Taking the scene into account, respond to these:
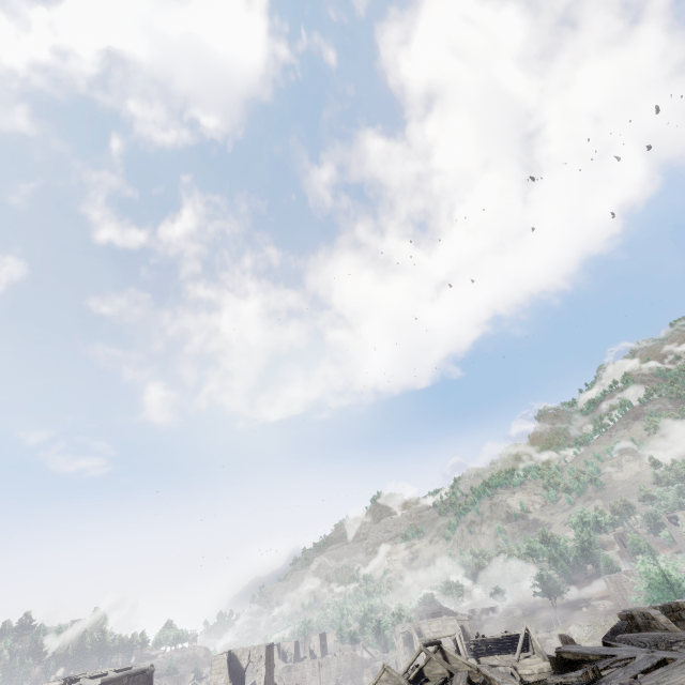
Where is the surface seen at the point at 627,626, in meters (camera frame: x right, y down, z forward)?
(19.70, 19.63, 23.66)

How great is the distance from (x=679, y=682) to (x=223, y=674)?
52.0m

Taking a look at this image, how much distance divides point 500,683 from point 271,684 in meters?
50.8

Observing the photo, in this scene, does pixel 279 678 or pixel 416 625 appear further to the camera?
pixel 279 678

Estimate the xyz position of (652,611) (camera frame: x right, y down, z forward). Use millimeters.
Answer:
(20893, 18150, 23094)

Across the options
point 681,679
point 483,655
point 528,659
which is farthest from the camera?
point 483,655

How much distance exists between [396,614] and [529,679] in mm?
47495

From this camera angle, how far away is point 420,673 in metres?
37.2

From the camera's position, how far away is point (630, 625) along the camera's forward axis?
77.8ft

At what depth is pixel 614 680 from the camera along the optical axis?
4.93 metres

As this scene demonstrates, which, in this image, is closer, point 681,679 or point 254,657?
point 681,679

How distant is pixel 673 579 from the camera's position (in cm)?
4912

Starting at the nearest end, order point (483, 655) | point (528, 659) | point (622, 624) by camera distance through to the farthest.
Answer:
point (622, 624) → point (528, 659) → point (483, 655)

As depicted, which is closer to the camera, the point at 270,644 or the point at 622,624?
the point at 622,624

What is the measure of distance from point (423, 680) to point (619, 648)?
41236 millimetres

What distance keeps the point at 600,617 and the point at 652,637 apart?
96.3m

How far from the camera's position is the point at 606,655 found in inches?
254

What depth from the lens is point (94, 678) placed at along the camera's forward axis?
29.7m

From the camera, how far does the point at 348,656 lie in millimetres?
69250

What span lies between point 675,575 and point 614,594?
2655 centimetres

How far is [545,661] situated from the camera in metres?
39.8

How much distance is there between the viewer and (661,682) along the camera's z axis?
4.59 meters

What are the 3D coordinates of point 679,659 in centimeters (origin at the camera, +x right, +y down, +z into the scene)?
(510, 481, 519)
